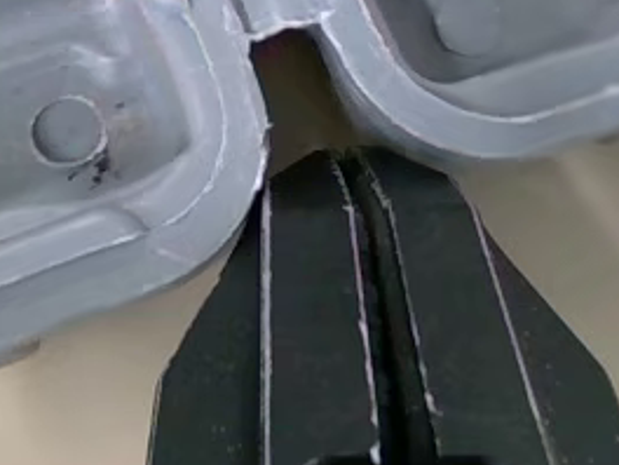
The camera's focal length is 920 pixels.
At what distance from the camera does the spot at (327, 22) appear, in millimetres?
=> The depth is 81 mm.
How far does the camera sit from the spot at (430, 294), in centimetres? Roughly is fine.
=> Looks like 7 cm.
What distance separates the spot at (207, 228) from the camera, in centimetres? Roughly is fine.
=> It's about 8 cm away.
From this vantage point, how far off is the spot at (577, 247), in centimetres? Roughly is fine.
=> I'd estimate 11 cm.
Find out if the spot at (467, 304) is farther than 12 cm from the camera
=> no
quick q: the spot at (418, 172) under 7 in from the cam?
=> yes
